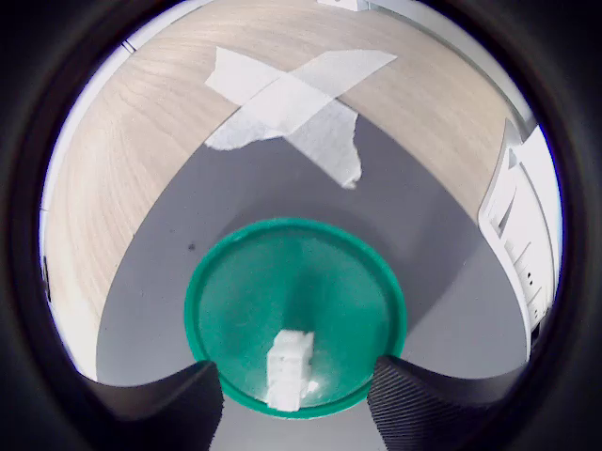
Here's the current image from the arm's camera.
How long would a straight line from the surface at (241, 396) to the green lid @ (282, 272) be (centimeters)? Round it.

6 cm

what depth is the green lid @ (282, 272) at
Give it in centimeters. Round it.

10 cm

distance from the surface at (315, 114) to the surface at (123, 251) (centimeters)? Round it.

12 cm

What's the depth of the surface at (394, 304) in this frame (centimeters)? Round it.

9 cm

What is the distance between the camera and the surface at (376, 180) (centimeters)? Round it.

10 cm

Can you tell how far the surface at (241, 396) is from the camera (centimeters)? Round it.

9 cm

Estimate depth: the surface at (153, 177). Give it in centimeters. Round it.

11 cm

